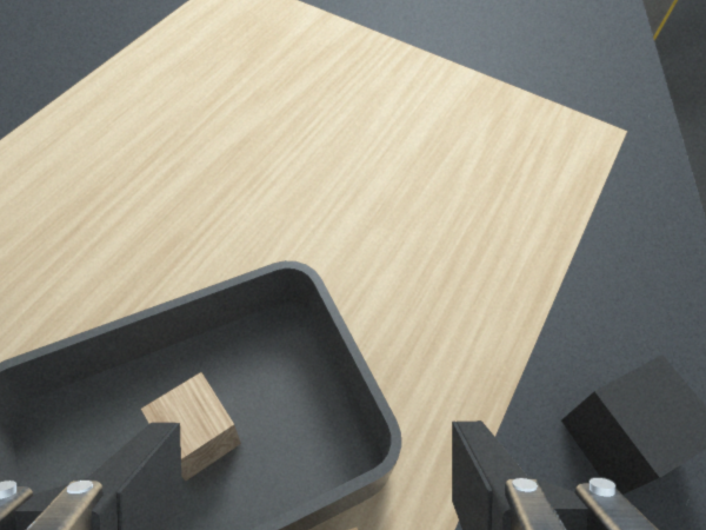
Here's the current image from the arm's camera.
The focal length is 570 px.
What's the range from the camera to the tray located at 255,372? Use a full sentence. Seen from the camera, the tray located at 255,372 lies at a depth of 28.4cm.
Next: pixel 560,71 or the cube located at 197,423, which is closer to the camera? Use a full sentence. Between pixel 560,71 and the cube located at 197,423, the one closer to the camera is the cube located at 197,423.
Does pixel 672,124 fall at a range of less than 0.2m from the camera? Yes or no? No.
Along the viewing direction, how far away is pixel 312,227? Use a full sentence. The distance between the lens and pixel 312,227 is 34.0cm.
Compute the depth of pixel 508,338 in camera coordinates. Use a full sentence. In this image, the depth of pixel 508,338 is roughly 30.7cm.
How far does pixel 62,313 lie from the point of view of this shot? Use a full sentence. The camera sees pixel 62,313 at a depth of 29.9cm.
